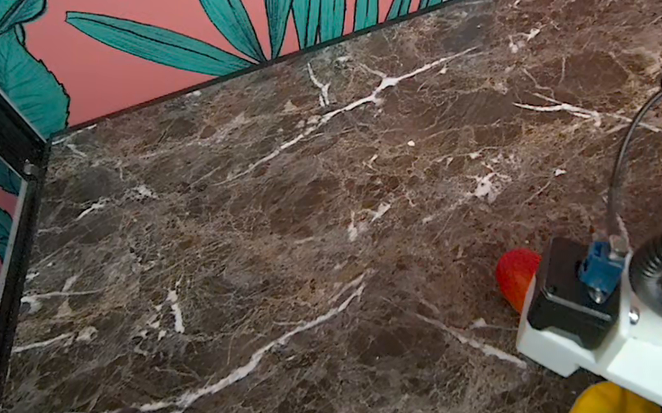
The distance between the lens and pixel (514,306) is 376 millimetres.
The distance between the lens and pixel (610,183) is 405 millimetres.
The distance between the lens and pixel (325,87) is 581 millimetres.
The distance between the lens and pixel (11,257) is 613 millimetres.
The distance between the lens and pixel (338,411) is 397 millimetres.
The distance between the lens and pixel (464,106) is 513 millimetres.
